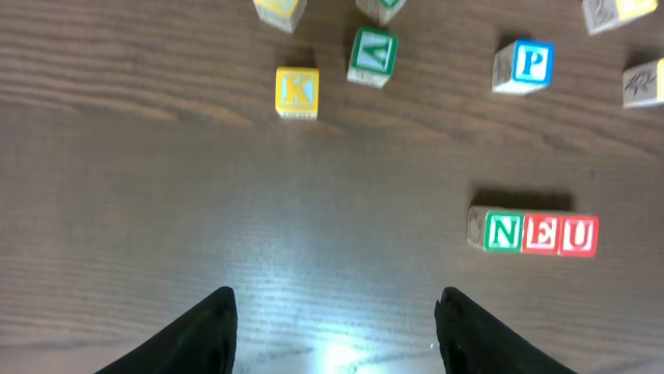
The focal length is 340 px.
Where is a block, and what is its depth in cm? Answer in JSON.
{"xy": [377, 43], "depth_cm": 24.0}
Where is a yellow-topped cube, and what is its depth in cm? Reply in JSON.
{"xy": [275, 17], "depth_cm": 24.6}
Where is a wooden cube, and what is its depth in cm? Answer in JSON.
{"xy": [524, 61], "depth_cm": 24.6}
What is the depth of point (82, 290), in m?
0.269
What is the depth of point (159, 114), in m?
0.263
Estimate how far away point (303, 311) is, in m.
0.280
